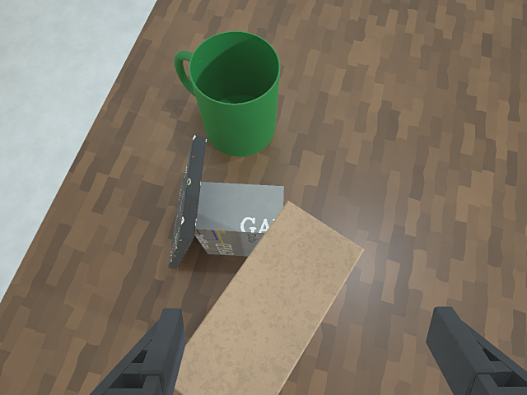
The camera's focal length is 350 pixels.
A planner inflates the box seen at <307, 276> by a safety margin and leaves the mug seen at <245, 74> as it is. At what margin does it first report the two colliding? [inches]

About 6 inches

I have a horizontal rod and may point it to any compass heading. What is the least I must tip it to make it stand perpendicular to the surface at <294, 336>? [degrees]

About 90 deg

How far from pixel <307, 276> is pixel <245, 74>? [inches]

About 13 inches

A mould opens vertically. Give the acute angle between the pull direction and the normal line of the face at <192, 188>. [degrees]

About 16 deg

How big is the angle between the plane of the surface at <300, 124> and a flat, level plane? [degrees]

About 0 deg

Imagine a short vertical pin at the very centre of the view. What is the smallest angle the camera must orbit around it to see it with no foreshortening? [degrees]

About 70 deg

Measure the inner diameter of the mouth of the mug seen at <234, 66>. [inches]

About 3 inches

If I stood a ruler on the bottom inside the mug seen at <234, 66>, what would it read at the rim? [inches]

About 4 inches

